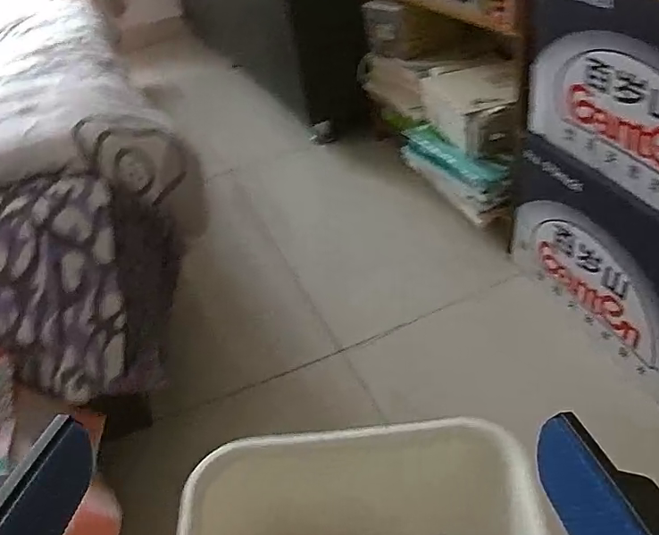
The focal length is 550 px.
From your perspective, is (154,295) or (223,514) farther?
(154,295)

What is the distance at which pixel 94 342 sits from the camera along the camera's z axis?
49.3 cm

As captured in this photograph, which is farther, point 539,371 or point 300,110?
point 300,110

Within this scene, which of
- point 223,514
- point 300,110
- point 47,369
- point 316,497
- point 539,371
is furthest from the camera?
point 300,110

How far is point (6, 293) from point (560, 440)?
0.507m

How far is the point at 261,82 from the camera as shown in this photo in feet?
4.718

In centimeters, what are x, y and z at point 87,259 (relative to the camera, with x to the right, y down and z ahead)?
(-23.6, -0.8, 50.1)

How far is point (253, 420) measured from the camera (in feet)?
2.289

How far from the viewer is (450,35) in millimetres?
999

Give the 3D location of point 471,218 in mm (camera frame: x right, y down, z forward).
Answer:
(235, -81, 893)

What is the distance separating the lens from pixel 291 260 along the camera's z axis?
0.944m

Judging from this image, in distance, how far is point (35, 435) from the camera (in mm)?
431

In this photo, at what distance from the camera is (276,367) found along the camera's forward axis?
2.497 feet

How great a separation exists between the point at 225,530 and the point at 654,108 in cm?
57.2

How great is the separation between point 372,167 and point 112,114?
2.136 feet

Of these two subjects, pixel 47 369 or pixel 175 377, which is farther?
pixel 175 377

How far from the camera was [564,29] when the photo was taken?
1.902ft

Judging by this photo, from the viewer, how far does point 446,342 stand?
2.502 feet

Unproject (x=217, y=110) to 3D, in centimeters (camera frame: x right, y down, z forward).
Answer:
(-31.6, -44.5, 149.6)

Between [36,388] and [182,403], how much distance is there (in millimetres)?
265

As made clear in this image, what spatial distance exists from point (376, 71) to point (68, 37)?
627 millimetres

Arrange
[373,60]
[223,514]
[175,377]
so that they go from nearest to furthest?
[223,514]
[175,377]
[373,60]

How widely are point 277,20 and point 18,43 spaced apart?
1.891 feet
